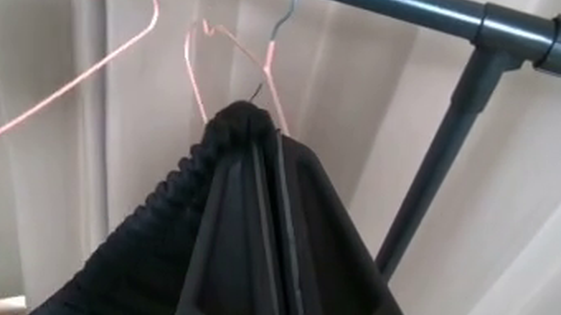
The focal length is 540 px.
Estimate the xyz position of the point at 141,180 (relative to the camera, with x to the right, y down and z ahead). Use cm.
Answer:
(-23.0, 3.8, 85.6)

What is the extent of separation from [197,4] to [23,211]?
0.627 m

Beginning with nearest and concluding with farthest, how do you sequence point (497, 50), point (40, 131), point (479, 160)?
point (497, 50) < point (479, 160) < point (40, 131)

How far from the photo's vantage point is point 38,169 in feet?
3.027

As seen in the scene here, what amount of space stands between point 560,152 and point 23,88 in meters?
0.749

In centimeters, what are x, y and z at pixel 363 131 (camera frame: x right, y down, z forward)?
(10.1, -3.2, 67.6)

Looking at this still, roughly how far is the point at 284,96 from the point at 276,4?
122 mm

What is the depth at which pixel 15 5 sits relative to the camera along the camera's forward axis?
718 mm

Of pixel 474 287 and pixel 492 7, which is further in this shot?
pixel 474 287

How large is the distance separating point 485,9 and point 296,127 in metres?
0.417

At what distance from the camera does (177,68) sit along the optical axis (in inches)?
27.79

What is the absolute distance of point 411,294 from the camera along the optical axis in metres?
0.842

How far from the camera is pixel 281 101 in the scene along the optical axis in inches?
27.17

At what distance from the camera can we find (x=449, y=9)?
1.021 ft

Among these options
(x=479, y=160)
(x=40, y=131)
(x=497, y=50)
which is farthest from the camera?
(x=40, y=131)

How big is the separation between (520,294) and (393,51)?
418 millimetres

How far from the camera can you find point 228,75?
0.688m

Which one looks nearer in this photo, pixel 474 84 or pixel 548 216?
pixel 474 84

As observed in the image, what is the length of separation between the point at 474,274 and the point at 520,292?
0.220 feet

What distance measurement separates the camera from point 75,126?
2.729 feet

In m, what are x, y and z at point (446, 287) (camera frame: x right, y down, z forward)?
(0.245, 0.195, 0.816)

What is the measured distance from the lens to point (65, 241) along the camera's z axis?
1.037m

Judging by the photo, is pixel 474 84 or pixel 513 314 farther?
pixel 513 314
